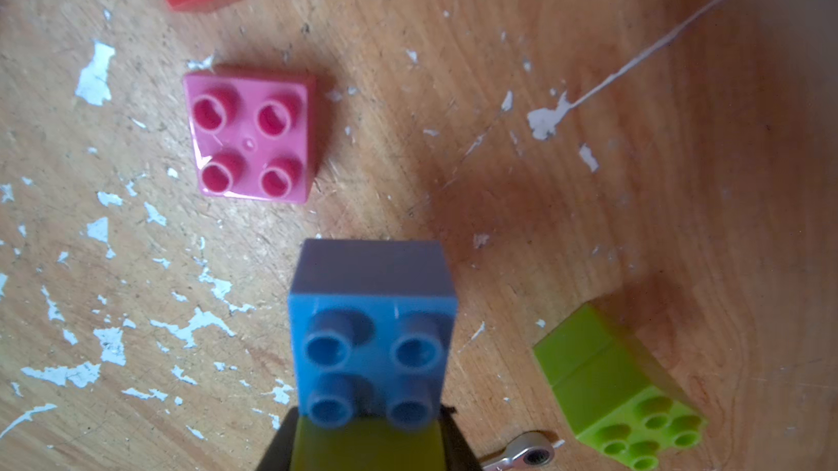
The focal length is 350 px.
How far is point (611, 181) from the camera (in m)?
0.119
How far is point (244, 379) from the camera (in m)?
0.165
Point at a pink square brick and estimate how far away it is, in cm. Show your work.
Position in the image: (249, 110)
Edges: (191, 135), (309, 137)
Apparent span = √((309 - 191)² + (137 - 135)²) = 118 px
Physical span ≈ 3.2 cm
Distance = focal length · physical span / apparent span = 350 · 3.2 / 118 = 9.5 cm
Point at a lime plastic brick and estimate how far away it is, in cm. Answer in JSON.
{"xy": [629, 414], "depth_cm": 11.5}
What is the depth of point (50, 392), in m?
0.172
